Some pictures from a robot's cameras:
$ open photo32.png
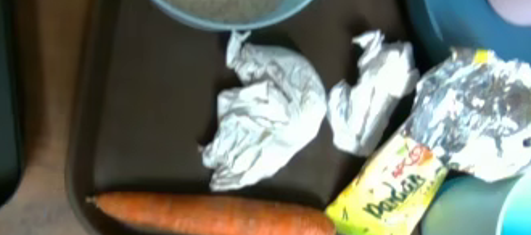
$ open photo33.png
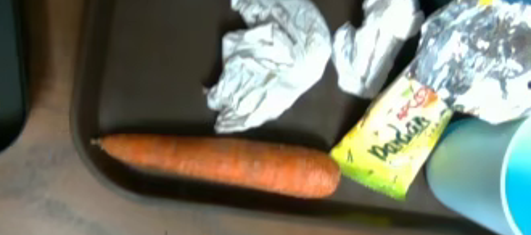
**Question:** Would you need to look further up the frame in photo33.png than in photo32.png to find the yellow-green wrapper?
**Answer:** Yes

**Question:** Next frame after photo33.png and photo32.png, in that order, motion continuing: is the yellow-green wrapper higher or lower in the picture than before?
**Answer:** Lower

